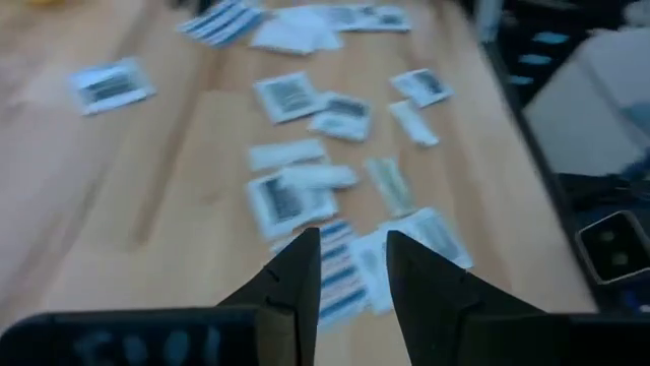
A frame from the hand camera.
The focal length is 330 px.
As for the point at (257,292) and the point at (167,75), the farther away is the point at (167,75).
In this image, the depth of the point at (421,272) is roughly 77 mm.
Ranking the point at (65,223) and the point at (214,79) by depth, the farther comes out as the point at (214,79).
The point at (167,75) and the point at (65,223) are 154 mm apart.
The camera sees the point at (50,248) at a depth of 195 mm.
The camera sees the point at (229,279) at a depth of 203 mm.
